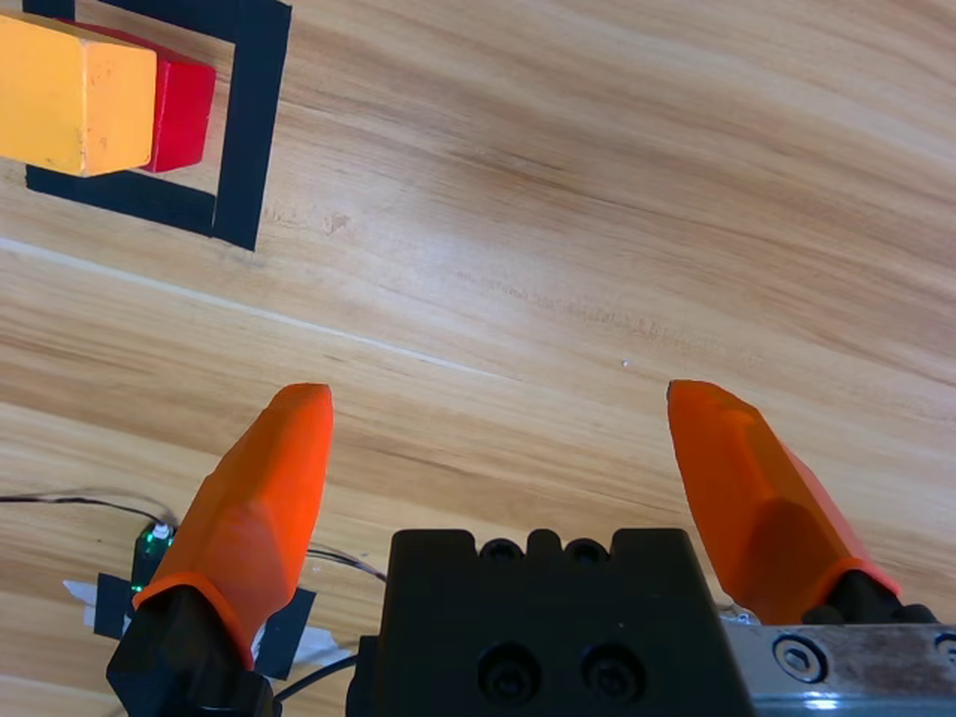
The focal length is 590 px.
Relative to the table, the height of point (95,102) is three inches.
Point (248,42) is zero inches above the table.
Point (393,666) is nine inches above the table.
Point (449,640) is nine inches above the table.
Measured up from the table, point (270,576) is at eight inches.
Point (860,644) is eight inches above the table.
